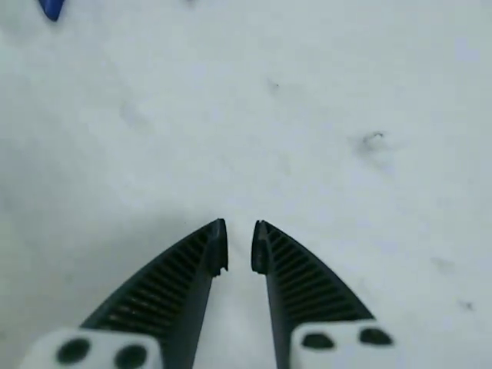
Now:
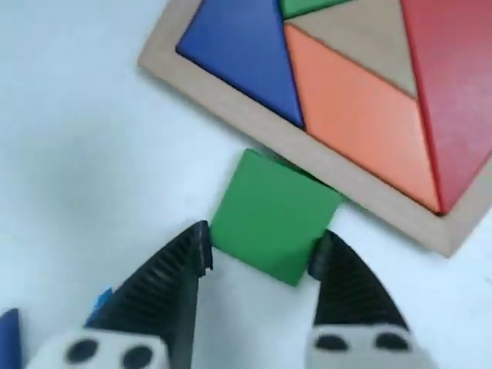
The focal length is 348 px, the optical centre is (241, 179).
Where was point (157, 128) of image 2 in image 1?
out of view
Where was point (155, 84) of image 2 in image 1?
out of view
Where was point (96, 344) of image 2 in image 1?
on the gripper
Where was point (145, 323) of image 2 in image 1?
on the gripper
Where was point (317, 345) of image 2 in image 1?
on the gripper
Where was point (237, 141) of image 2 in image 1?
out of view
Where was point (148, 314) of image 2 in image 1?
on the gripper
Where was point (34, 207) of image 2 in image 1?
out of view
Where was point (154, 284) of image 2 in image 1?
on the gripper
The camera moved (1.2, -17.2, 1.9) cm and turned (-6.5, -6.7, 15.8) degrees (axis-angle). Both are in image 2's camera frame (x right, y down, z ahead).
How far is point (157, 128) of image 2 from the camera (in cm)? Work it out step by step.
Match in image 1: out of view, so can't triangulate
Depth by eye: about 12.7 cm
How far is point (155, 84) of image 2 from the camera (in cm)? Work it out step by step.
Match in image 1: out of view, so can't triangulate
Depth by eye: about 12.6 cm
